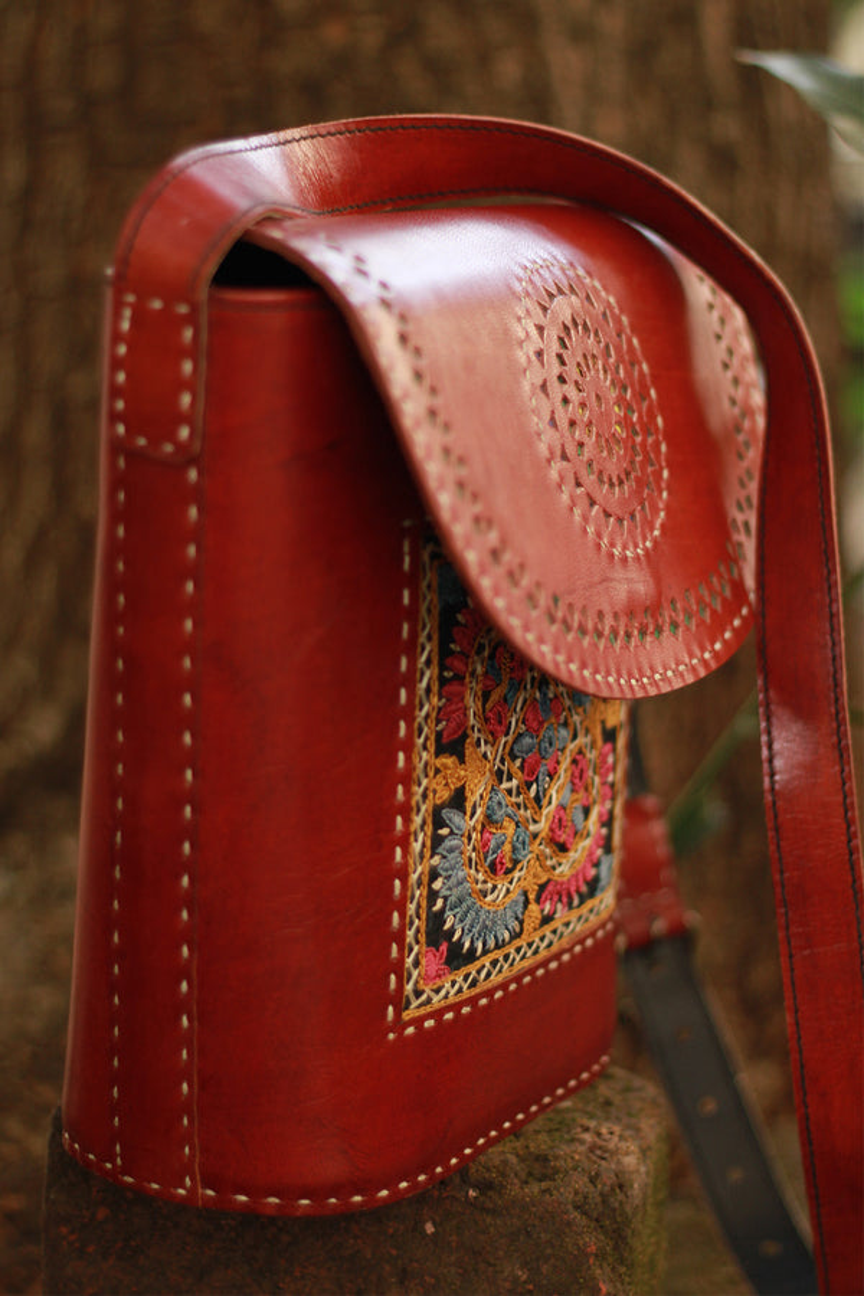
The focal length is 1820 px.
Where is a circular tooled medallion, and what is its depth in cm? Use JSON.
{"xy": [594, 408], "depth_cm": 54.6}
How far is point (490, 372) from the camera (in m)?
0.500
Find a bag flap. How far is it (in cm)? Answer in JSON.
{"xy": [563, 424], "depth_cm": 52.7}
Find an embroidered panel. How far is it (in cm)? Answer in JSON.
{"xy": [503, 802], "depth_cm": 55.6}
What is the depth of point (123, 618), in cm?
50.8
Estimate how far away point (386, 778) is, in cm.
51.9
